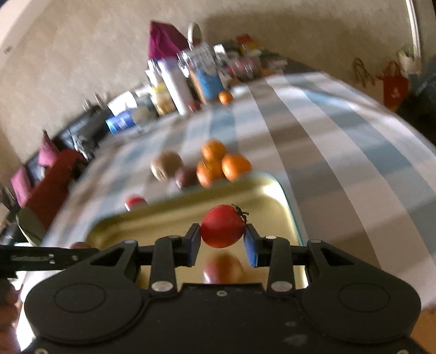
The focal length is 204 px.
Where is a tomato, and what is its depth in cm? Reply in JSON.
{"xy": [222, 226], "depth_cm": 12.7}
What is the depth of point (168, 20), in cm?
123.6
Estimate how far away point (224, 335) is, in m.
0.04
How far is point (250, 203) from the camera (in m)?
0.25
